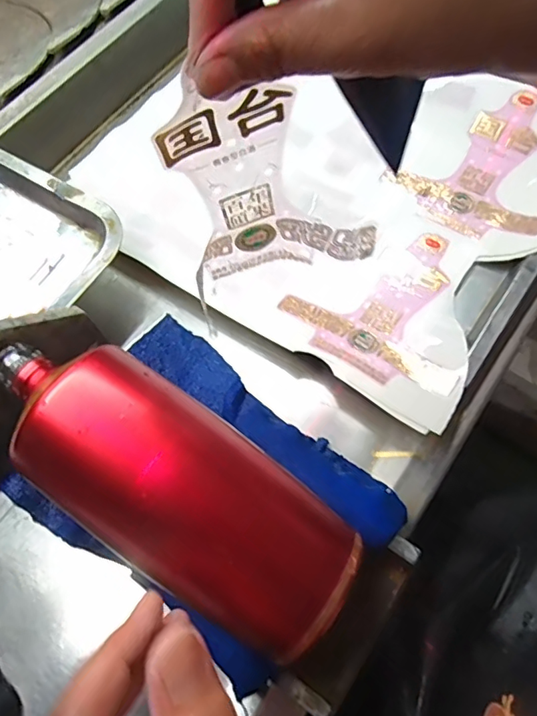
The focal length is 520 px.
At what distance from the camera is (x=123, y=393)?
26.0cm

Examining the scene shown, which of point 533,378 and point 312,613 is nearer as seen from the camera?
point 312,613

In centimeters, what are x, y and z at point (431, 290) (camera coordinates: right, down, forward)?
(12.5, -5.1, 39.8)

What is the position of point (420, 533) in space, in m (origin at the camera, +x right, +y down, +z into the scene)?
(0.116, 0.134, 0.395)

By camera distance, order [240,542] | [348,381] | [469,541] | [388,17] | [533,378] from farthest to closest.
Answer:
[533,378], [469,541], [348,381], [240,542], [388,17]

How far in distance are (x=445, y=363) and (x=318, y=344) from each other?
88mm

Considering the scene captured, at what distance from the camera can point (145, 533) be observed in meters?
0.240

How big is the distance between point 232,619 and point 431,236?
12.59 inches

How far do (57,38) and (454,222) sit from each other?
0.444 m

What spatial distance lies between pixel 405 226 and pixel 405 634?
0.304 m

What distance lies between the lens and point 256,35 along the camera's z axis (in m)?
0.161

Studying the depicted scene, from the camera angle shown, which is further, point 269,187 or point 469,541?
point 469,541

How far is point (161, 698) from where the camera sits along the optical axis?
14.1cm

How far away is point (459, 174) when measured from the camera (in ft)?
1.446

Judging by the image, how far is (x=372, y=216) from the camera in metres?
0.429

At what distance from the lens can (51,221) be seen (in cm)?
40.5

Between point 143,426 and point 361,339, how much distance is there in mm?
182

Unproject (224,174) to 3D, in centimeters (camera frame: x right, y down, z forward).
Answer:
(-1.9, -8.0, 22.7)

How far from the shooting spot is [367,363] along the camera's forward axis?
36.0cm

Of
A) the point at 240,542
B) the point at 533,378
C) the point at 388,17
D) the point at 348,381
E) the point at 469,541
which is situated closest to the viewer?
the point at 388,17

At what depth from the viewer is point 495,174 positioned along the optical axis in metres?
0.437

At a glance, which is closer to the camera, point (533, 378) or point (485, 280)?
point (485, 280)

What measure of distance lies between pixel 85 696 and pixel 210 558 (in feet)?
0.262
